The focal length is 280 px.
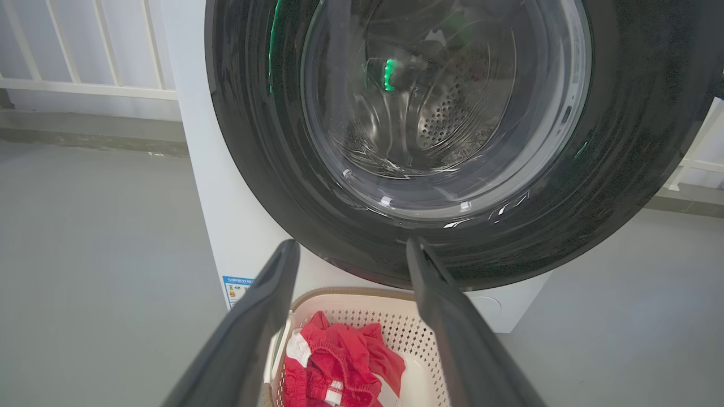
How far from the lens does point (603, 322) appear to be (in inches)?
25.06

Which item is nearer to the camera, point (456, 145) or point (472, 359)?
point (472, 359)

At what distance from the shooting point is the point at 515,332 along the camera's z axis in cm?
59.1

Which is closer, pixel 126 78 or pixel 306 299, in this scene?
pixel 306 299

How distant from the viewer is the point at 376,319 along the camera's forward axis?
503 millimetres

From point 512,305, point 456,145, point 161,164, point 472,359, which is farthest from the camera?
point 161,164

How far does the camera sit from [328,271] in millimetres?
471

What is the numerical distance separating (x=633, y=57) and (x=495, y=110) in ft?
0.457

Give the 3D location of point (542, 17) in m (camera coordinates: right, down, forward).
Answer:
(0.187, -0.183, 0.277)

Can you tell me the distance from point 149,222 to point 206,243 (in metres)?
0.199

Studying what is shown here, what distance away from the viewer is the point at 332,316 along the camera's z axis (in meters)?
0.494

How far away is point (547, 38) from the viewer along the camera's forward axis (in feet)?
0.944

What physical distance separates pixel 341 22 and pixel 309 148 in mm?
144

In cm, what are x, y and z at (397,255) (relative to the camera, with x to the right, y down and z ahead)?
(5.4, 8.5, 40.0)

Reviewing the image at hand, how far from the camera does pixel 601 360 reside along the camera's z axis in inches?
21.85

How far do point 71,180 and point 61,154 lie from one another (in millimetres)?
254

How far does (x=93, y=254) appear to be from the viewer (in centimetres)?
64.0

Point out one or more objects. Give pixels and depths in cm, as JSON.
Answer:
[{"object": "white railing", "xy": [83, 87], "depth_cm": 104.0}, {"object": "door", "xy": [623, 141], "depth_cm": 29.0}]
